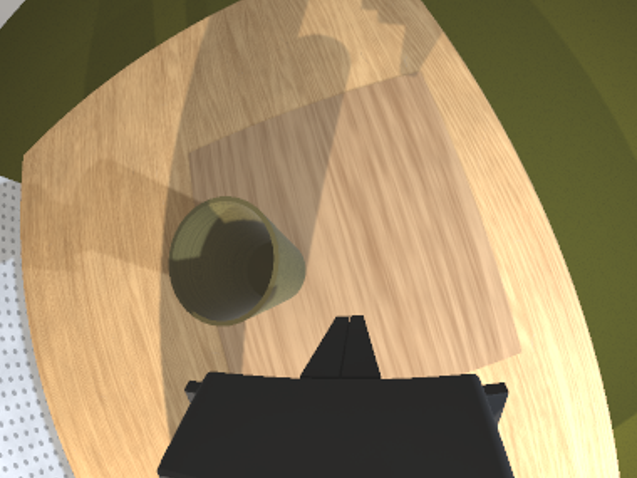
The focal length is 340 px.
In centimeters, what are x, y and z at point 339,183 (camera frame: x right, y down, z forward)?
(1.7, -4.6, 28.2)

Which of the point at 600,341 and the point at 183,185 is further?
the point at 600,341

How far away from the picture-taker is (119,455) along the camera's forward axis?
0.302 metres

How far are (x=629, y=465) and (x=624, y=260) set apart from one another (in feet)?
2.557

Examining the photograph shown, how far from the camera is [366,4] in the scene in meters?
0.308

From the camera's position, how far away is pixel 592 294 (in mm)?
820

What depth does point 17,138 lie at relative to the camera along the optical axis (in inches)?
67.27

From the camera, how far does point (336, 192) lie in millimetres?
281

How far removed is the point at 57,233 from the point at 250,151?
30.2 cm

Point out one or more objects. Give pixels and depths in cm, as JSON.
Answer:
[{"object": "cup", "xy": [232, 262], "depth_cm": 26.5}]

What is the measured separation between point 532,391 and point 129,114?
0.509 meters

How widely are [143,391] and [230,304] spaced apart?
0.592ft

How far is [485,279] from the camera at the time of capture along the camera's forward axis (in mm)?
242

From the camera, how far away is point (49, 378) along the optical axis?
0.345m

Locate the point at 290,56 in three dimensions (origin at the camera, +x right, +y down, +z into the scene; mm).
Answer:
(-33, -186, 317)

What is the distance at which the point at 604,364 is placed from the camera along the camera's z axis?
771 mm
